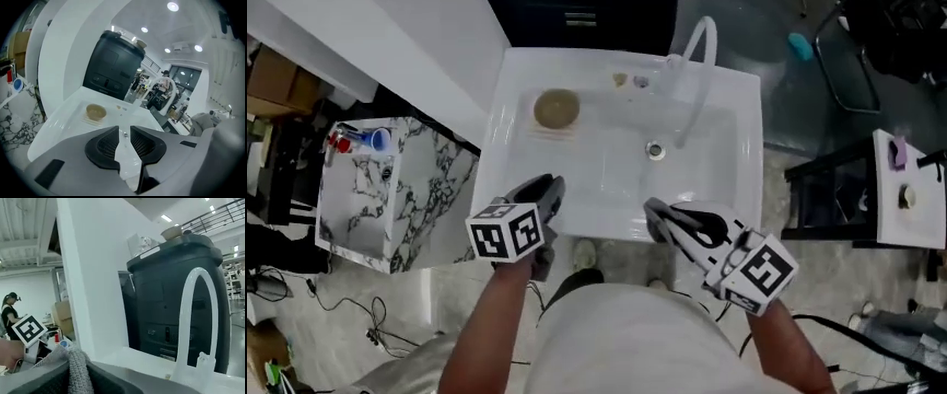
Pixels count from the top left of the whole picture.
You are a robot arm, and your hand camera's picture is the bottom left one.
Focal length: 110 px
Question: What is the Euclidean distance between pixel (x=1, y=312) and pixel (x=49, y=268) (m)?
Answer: 2.08 metres.

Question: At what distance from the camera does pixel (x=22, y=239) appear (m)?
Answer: 1.84 metres.

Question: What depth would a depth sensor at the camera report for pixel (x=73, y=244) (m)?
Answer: 0.59 metres.

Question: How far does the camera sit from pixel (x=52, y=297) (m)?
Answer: 2.96 metres.

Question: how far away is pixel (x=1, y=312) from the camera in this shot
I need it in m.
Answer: 1.33 metres.

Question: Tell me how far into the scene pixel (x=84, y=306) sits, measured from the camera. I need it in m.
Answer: 0.58 metres.

